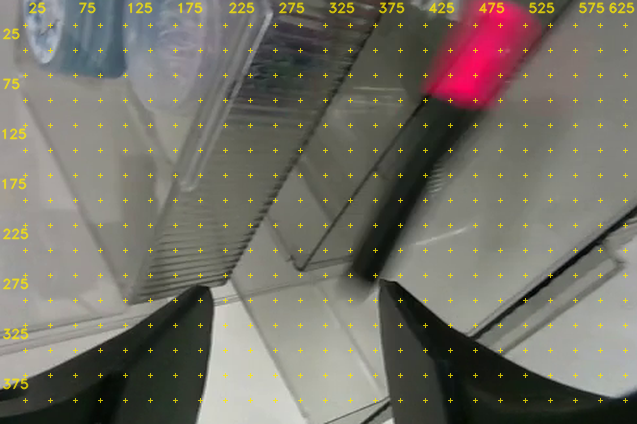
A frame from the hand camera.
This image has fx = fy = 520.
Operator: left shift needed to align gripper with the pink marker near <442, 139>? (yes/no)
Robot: no
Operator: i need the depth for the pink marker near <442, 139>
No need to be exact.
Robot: Estimated at 19cm.
